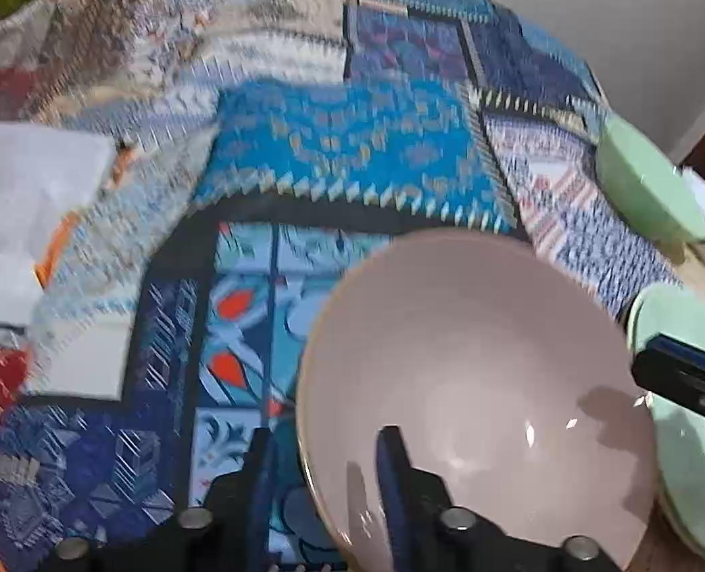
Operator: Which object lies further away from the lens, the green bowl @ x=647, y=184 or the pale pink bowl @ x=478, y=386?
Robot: the green bowl
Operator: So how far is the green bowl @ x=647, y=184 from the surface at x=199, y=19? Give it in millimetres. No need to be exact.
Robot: 699 millimeters
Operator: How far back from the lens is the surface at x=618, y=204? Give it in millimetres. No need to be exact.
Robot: 309 millimeters
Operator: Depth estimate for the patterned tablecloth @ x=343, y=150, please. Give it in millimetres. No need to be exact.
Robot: 265 millimeters
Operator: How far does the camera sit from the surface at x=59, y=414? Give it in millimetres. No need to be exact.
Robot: 147 millimeters
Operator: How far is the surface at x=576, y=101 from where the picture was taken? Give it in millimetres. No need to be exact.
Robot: 531 millimeters
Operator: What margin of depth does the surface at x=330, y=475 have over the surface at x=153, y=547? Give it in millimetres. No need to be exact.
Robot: 54 millimeters
